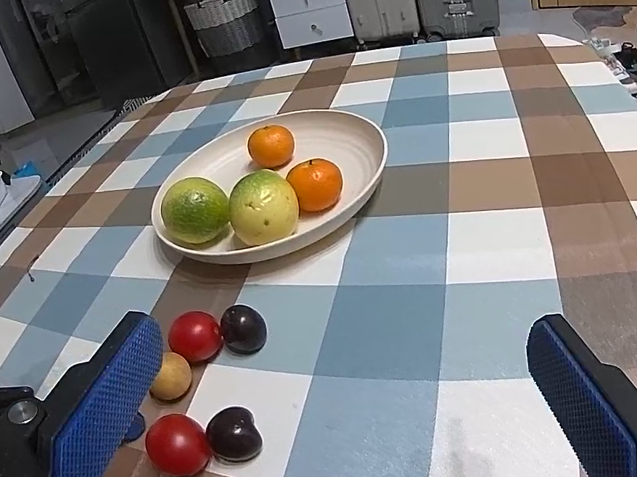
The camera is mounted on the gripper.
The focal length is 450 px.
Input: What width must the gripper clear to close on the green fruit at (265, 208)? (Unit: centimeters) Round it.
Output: 5 centimeters
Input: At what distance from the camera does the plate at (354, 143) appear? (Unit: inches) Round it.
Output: 15 inches
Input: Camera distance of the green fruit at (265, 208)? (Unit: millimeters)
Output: 279 millimeters
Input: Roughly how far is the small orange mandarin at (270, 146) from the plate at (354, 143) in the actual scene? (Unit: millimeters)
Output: 73 millimeters
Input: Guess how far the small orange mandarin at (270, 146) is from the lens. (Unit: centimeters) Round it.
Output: 38 centimeters
